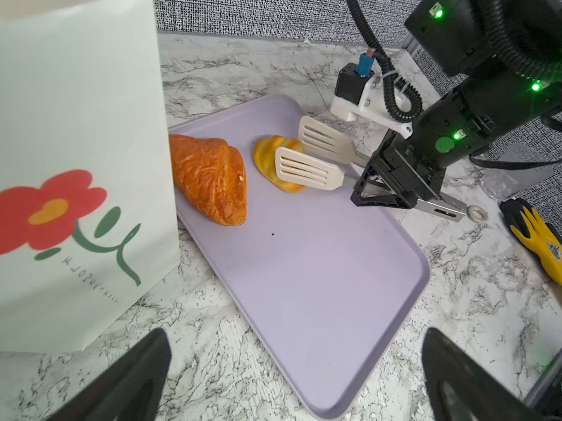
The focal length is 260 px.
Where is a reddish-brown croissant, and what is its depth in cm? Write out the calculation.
Position in the image: (209, 180)
Endpoints: (206, 138), (210, 220)
Span in pixels = sqrt((210 - 206)^2 + (220 - 138)^2) = 82 px
True span: about 9.5 cm
Distance from the camera = focal length * true span / span in pixels = 260 * 9.5 / 82 = 30.1 cm
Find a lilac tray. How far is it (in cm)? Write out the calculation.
Position in the image: (312, 278)
Endpoints: (212, 113), (383, 356)
Span in pixels = sqrt((383 - 212)^2 + (356 - 113)^2) = 297 px
True span: about 38.4 cm
Distance from the camera = focal length * true span / span in pixels = 260 * 38.4 / 297 = 33.6 cm
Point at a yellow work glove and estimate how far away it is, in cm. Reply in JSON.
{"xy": [554, 257], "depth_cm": 48.6}
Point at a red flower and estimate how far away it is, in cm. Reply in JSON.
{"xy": [31, 214], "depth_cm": 9.3}
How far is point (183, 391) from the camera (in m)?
0.24
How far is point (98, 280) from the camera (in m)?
0.17
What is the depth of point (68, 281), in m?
0.14
